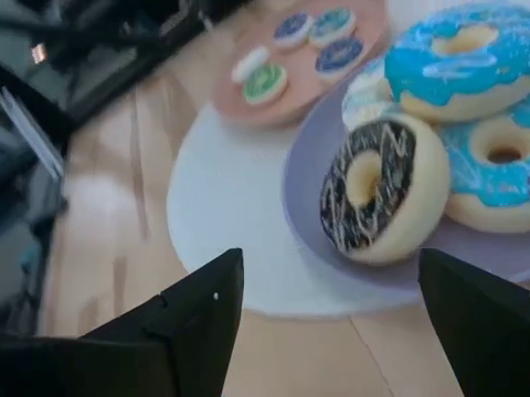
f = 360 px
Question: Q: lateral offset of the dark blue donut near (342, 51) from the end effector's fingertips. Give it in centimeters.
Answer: Right 2.9 cm.

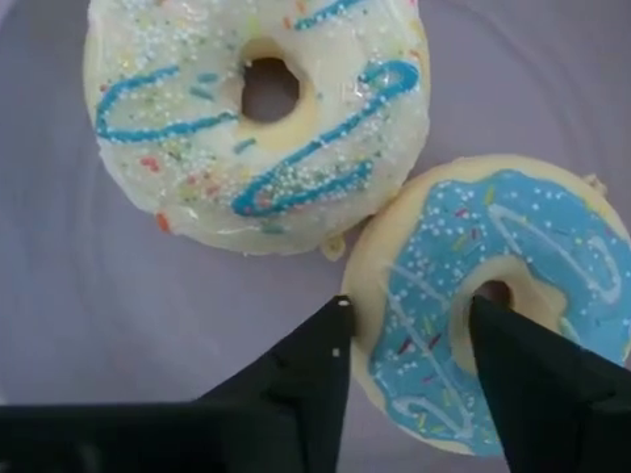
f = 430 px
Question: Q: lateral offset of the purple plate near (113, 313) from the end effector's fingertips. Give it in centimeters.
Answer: Left 8.6 cm.

